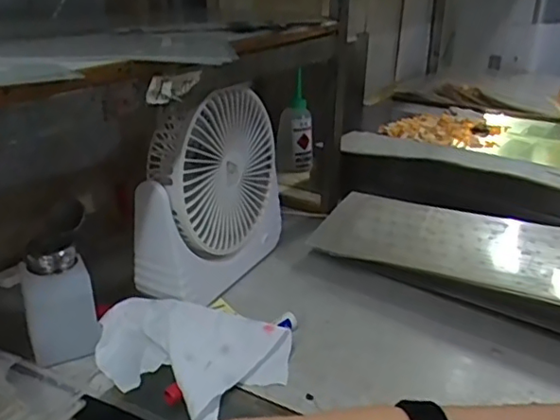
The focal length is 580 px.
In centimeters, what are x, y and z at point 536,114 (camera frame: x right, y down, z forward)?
(64.4, -23.8, 145.0)

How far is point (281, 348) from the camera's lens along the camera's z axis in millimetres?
502

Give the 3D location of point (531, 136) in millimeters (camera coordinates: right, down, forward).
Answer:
(575, -168, 1324)

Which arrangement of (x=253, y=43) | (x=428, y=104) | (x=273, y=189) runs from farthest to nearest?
(x=428, y=104) > (x=273, y=189) > (x=253, y=43)

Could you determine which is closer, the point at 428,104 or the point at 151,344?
the point at 151,344

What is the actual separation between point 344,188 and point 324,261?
195 millimetres

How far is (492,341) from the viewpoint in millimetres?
525

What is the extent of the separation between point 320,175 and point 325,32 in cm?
24.2

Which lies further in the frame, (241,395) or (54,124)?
(241,395)

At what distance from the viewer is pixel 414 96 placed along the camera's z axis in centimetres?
162.7

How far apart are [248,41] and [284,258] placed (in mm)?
259

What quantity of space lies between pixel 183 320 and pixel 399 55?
1.236 metres

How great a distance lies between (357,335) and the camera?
532 mm

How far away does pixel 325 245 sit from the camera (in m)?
0.640

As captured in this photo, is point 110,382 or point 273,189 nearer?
point 110,382

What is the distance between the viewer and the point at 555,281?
522mm

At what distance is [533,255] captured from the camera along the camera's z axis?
0.565 meters

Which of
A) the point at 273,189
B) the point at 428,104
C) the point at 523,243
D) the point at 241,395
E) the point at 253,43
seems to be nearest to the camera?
the point at 241,395

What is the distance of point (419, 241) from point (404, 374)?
160mm

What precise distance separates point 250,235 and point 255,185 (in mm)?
53

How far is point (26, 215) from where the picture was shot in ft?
2.293

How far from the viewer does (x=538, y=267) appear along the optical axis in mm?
546

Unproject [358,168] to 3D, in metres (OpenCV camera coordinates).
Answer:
(0.108, -0.057, 0.799)
